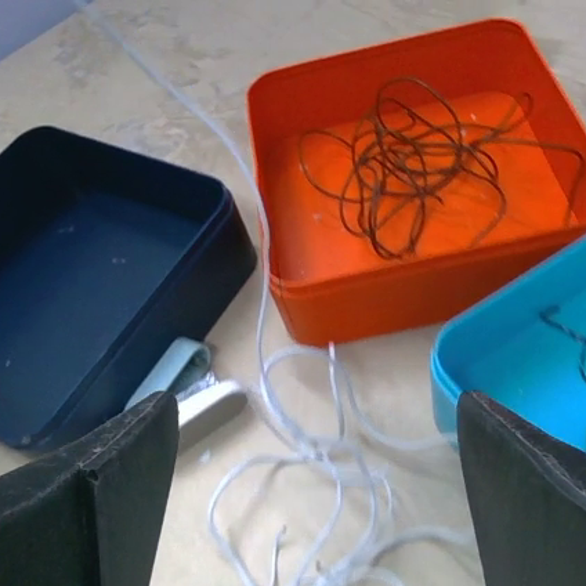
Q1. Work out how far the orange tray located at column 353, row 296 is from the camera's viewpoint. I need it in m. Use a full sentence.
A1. The orange tray located at column 353, row 296 lies at roughly 0.311 metres from the camera.

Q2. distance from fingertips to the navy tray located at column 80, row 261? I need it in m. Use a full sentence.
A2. The Euclidean distance from the gripper fingertips to the navy tray located at column 80, row 261 is 0.323 metres.

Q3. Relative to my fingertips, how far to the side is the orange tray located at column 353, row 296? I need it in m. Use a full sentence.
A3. The TCP must translate sideways to align with the orange tray located at column 353, row 296, by 0.018 metres to the right.

